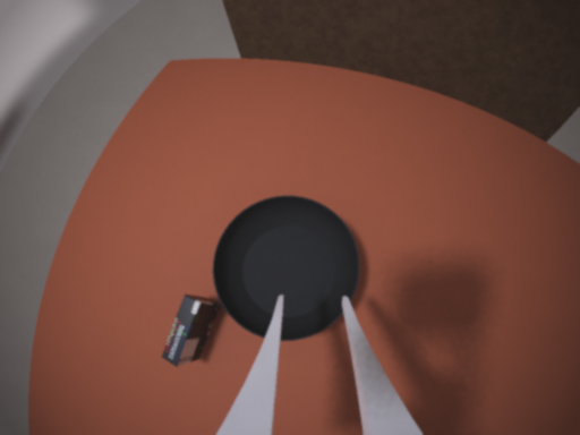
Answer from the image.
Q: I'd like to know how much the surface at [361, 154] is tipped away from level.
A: 0 deg
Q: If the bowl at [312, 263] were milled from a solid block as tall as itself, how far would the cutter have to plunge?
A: 1 inch
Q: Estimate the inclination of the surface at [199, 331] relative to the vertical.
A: 0 deg
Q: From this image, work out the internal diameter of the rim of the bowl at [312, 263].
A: 4 inches
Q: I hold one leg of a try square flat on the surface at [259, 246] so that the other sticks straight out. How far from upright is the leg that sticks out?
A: 1 deg
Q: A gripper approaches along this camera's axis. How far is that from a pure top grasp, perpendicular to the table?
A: 21 deg
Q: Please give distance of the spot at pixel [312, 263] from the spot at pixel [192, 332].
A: 4 inches
